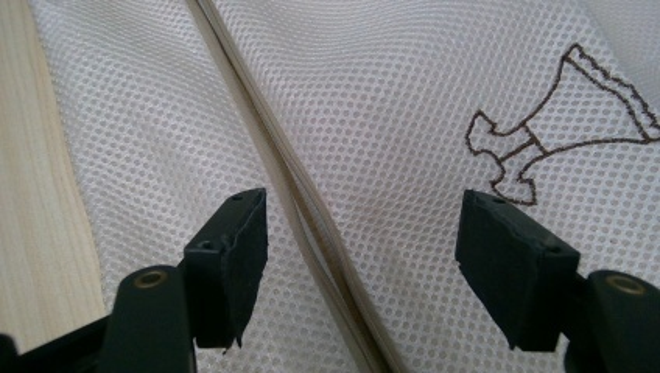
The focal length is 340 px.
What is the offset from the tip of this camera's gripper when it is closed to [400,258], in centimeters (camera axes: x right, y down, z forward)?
(2.0, 2.0, 2.3)

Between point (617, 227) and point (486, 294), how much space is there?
0.089m

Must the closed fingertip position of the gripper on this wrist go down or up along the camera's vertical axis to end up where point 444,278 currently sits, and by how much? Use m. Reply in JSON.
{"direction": "down", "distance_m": 0.027}

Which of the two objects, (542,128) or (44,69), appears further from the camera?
(44,69)

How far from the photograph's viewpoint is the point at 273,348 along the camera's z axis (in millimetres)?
125

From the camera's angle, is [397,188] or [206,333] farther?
[397,188]

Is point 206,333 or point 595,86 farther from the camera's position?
point 595,86

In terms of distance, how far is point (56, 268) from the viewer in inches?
5.50

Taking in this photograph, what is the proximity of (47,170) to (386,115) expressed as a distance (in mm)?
158

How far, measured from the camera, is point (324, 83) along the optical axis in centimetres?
15.6

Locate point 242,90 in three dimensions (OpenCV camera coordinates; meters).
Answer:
(-0.042, -0.047, 0.162)

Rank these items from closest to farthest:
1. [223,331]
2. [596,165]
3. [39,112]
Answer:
1. [223,331]
2. [596,165]
3. [39,112]

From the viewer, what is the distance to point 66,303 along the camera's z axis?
135mm

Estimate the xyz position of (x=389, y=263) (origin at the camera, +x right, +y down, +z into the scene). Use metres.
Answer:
(0.024, 0.030, 0.135)

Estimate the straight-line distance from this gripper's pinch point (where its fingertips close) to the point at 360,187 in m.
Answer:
0.033

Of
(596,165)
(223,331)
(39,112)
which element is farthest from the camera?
(39,112)

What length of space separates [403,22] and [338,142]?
72 mm

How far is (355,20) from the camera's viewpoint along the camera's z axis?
17.3 centimetres

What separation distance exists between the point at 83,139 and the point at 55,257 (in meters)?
0.054

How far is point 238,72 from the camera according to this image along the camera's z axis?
6.51 inches

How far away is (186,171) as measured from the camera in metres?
0.148

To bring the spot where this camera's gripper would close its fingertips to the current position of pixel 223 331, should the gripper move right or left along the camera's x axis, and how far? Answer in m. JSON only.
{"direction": "left", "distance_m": 0.031}

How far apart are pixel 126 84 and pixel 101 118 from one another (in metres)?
0.020

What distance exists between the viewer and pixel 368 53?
0.160m

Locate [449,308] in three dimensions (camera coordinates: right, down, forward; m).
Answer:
(0.045, 0.046, 0.127)

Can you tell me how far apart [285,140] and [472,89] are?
0.288ft

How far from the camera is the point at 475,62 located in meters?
0.155
